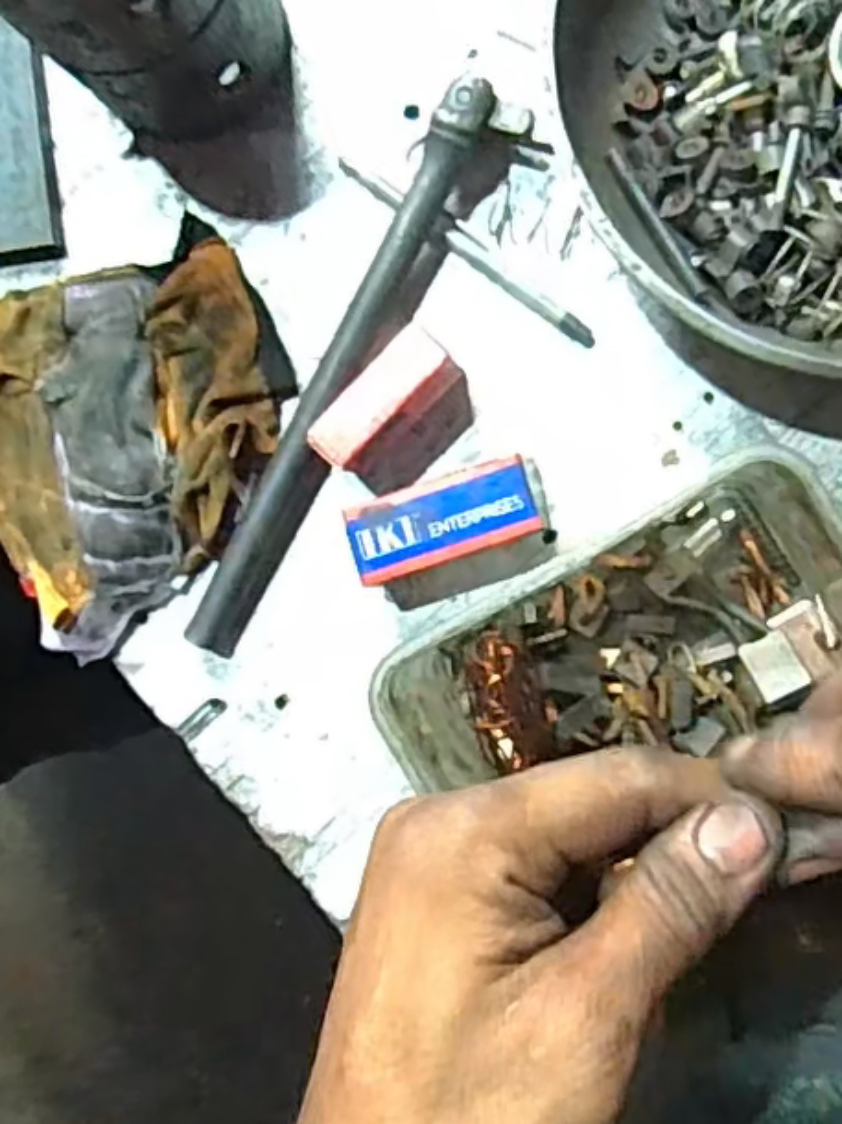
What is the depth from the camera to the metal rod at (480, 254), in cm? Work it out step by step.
Edge pixels: (348, 161), (594, 347)
Actual span parallel to the image plane ≈ 12.9 cm
Apparent span = √((594 - 348)² + (347 - 161)²) = 308 px
Focal length ≈ 1030 px
Depth = focal length · actual span / apparent span = 1030 · 12.9 / 308 = 43.1 cm
